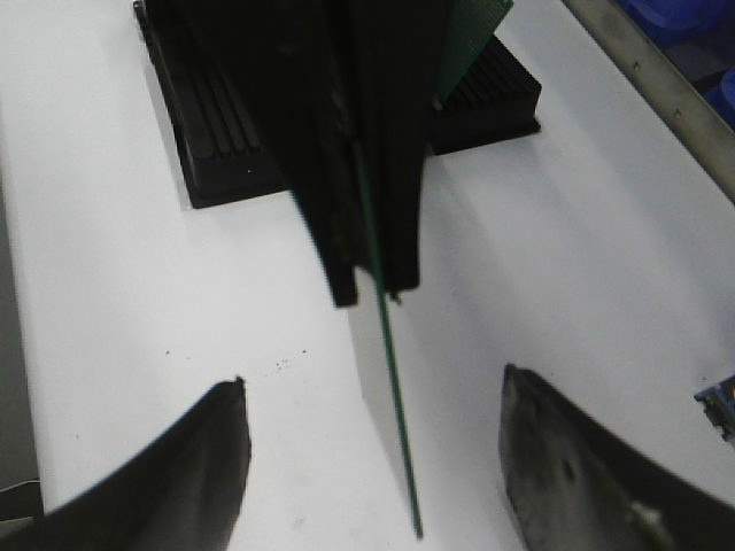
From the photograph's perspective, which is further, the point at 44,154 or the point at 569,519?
the point at 44,154

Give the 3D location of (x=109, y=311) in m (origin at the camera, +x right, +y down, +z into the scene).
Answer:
(-0.145, 0.028, 0.323)

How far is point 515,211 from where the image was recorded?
401mm

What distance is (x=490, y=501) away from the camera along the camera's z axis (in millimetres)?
299

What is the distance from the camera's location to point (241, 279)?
34.5 cm

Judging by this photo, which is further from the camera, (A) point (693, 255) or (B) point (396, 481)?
(A) point (693, 255)

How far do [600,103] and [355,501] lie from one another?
0.367m

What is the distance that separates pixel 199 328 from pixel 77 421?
7.6 cm

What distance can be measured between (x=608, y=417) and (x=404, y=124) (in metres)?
0.297

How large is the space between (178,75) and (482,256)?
239 mm

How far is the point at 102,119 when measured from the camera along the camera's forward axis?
394mm

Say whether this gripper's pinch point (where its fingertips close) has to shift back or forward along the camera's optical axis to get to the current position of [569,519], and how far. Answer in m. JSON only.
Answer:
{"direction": "back", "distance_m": 0.032}

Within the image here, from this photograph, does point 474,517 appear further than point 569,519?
Yes

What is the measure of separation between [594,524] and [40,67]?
18.17 inches

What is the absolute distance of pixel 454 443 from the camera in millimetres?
312

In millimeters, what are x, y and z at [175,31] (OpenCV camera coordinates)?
(-137, -167, 414)

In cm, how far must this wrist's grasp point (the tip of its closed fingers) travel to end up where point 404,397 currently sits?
21.1

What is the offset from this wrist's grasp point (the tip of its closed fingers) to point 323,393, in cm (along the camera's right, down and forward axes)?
(-2.6, 4.1, 20.0)

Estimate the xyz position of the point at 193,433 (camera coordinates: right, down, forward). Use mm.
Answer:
(-27, 27, 90)

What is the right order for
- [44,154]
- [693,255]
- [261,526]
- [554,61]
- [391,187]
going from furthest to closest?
1. [554,61]
2. [693,255]
3. [44,154]
4. [261,526]
5. [391,187]

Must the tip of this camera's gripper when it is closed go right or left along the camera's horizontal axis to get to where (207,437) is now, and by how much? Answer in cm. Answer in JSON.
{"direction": "left", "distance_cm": 2.8}

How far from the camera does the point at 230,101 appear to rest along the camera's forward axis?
0.376 metres

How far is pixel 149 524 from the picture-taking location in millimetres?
70

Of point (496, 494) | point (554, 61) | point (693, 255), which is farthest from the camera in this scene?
point (554, 61)

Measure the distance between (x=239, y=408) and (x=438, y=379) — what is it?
0.771ft

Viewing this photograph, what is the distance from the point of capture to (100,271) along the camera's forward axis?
33.6cm

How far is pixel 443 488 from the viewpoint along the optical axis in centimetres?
29.9
